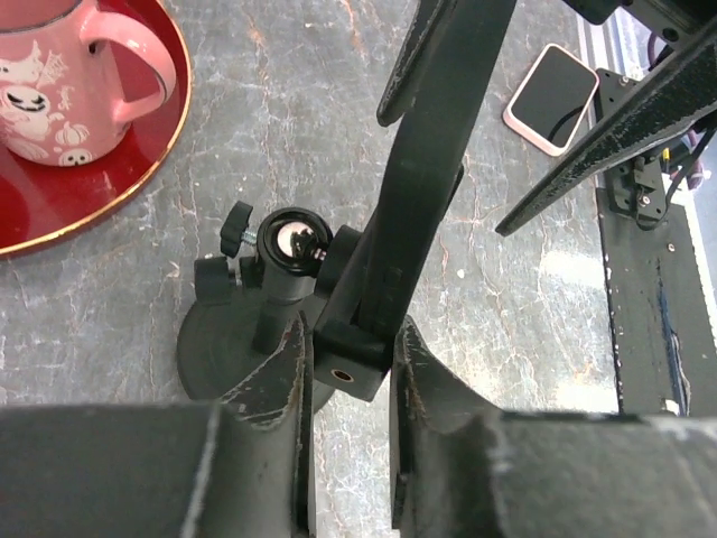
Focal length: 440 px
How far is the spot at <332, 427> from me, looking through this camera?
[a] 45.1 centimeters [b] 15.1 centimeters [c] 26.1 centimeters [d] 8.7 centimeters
d
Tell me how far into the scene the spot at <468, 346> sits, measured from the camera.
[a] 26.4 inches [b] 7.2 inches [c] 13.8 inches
c
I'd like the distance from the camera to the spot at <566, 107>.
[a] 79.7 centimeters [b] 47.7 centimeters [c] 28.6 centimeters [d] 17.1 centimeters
b
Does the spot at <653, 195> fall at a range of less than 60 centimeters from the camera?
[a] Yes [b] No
a
